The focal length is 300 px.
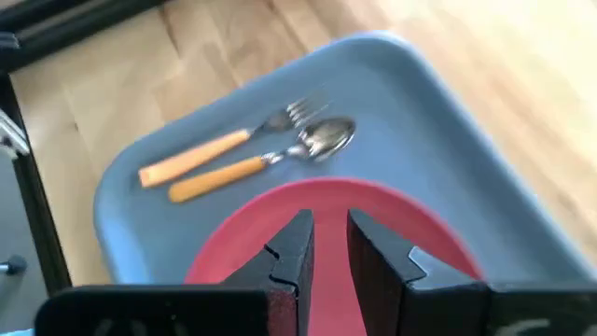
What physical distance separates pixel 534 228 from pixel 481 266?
2.25 inches

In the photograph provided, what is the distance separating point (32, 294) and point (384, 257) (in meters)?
0.354

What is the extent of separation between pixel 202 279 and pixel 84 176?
0.585 ft

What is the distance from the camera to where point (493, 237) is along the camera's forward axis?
10.85 inches

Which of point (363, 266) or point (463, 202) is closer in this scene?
point (363, 266)

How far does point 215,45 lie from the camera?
1.151 ft

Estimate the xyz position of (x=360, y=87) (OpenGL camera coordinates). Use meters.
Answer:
(0.061, 0.087, -0.325)

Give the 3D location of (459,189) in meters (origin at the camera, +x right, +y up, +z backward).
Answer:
(0.149, -0.021, -0.289)

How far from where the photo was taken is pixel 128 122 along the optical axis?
1.070 feet

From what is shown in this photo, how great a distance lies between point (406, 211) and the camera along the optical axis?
257mm

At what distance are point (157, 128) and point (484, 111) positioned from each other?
0.346 metres

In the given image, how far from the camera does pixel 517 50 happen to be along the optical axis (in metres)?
0.332

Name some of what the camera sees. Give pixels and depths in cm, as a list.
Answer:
- fork (243, 135): 30.6 cm

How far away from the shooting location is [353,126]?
0.294 meters

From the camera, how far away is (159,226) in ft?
0.959

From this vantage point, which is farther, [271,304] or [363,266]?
[363,266]

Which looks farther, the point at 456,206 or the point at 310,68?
the point at 310,68

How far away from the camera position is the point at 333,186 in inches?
10.35
